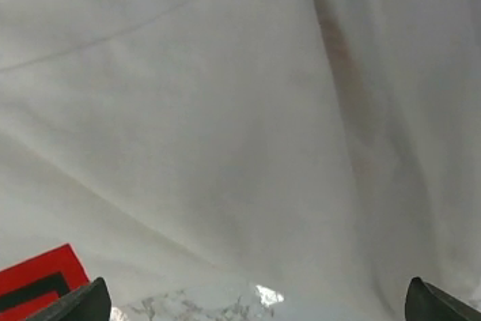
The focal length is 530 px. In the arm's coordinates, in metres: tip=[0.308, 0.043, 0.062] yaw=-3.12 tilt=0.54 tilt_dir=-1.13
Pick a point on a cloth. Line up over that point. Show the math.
Cloth: pixel (106, 78)
Spot straight below the gripper: (289, 228)
Offset right in the image ≈ -0.067 m
Offset up in the image ≈ 0.052 m
Image right, in the arm's axes = (cos(yaw), sin(yaw)) = (cos(-3.12), sin(-3.12)) = (-1.000, -0.022)
Image up, in the arm's axes = (-sin(yaw), cos(yaw)) = (0.022, -1.000)
Move = offset right × image right + offset up × image up = -0.067 × (-1.000, -0.022) + 0.052 × (0.022, -1.000) = (0.068, -0.051) m
New position = tip + move = (0.308, 0.043) + (0.068, -0.051) = (0.376, -0.008) m
Distance to move = √(0.068² + (-0.051)²) = 0.085 m
Lined up before moving (within 0.02 m)? 0.085 ≥ 0.02, so no
